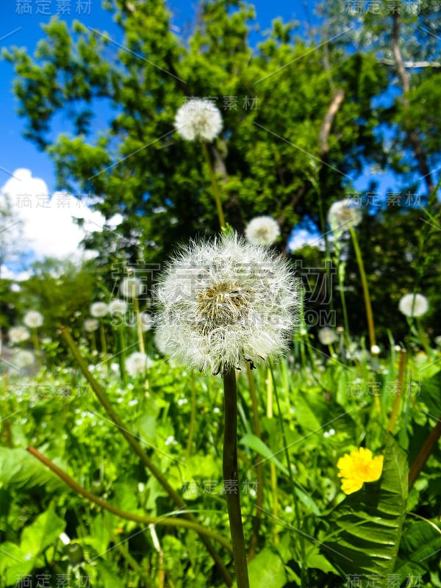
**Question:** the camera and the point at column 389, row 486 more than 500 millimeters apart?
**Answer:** no

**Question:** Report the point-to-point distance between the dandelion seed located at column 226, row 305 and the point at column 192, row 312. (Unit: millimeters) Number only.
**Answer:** 15

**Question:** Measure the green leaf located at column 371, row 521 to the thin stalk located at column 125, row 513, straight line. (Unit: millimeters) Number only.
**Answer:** 111

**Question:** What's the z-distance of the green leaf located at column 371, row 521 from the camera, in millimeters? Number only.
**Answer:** 232

